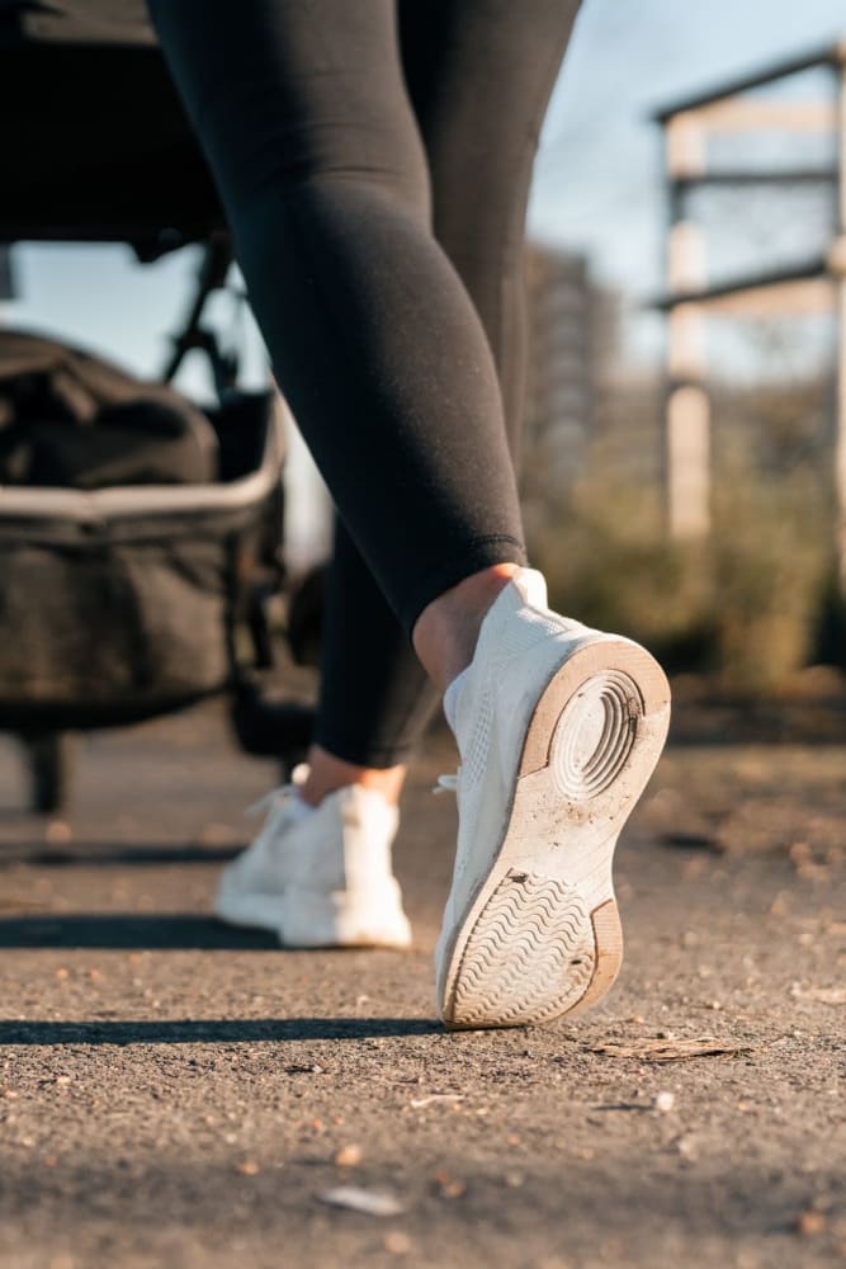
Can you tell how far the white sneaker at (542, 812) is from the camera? 1.39m.
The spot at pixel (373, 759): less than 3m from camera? Yes.
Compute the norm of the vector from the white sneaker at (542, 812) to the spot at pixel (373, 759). 0.39m.
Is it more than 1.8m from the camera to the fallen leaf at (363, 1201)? No.
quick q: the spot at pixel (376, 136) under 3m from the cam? Yes.
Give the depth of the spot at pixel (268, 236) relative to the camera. 1.53m.
